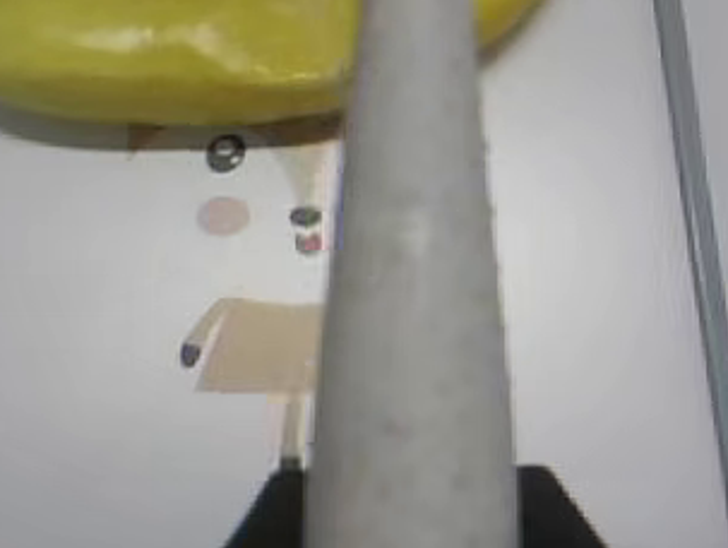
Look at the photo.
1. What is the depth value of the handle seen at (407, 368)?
~95 mm
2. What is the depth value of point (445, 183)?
~105 mm
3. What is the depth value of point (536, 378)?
~298 mm
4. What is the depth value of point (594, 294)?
~303 mm
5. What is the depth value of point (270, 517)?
~105 mm
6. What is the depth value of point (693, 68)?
~321 mm
